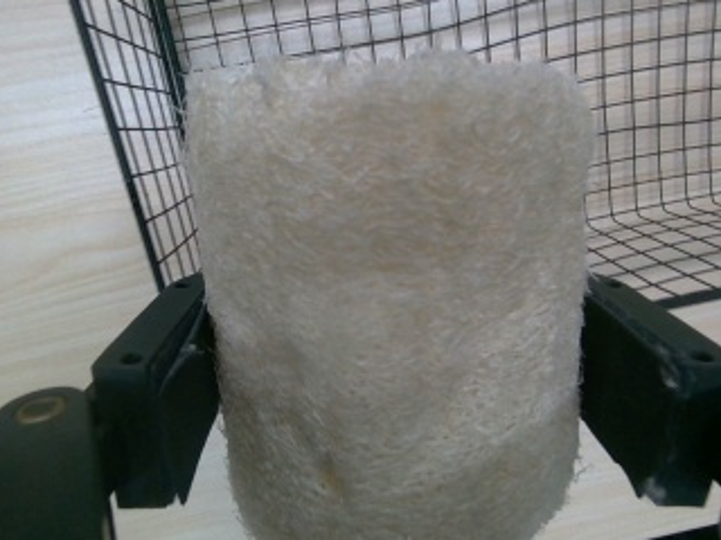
lens-to-point <266, 46> distance:
20 cm.
farther target (point <145, 331>, point <670, 70>):
Point <670, 70>.
point <467, 239> camera range:
6 cm.
point <679, 129> z-depth:
24 cm.
point <699, 516> distance from lens:
31 cm.
point <681, 192> camera range:
25 cm.
